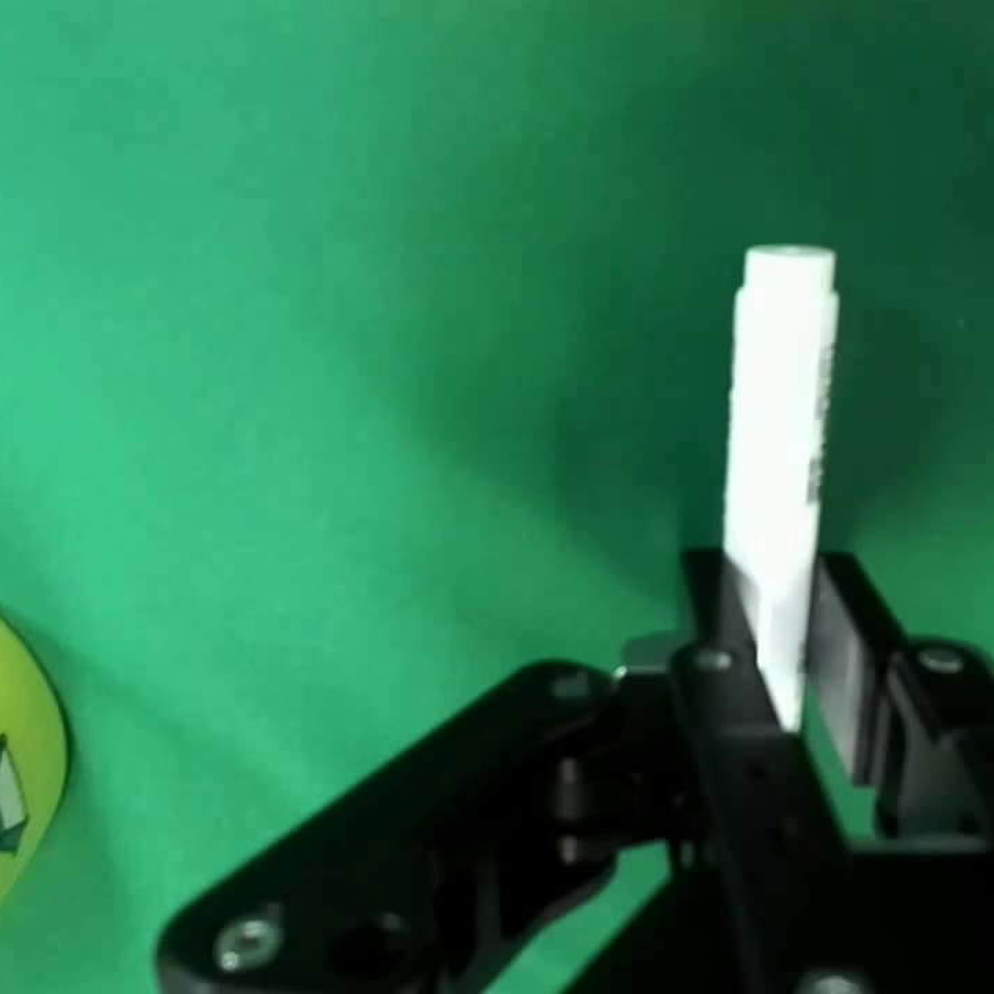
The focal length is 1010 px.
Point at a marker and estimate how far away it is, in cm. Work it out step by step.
Pixel: (787, 301)
Opposite edges: (727, 482), (819, 490)
Size in pixels = √((819 - 727)² + (490 - 482)²) = 92 px
Physical size ≈ 1.4 cm
Depth = focal length · physical size / size in pixels = 1010 · 1.4 / 92 = 15.4 cm
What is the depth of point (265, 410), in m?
0.167
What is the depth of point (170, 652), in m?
0.184
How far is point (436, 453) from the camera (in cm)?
17.1
